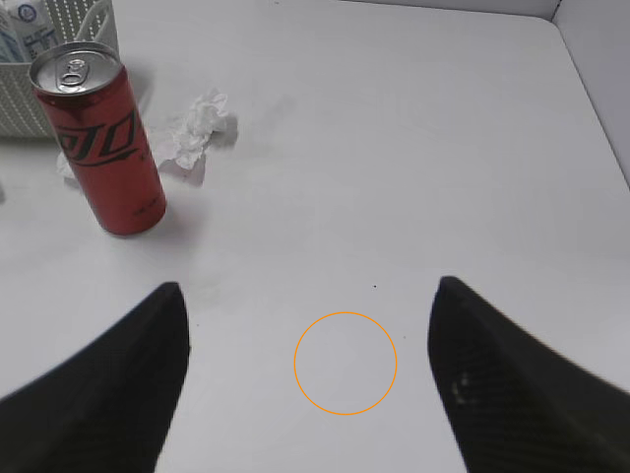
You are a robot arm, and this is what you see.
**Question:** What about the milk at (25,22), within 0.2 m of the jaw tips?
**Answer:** No.

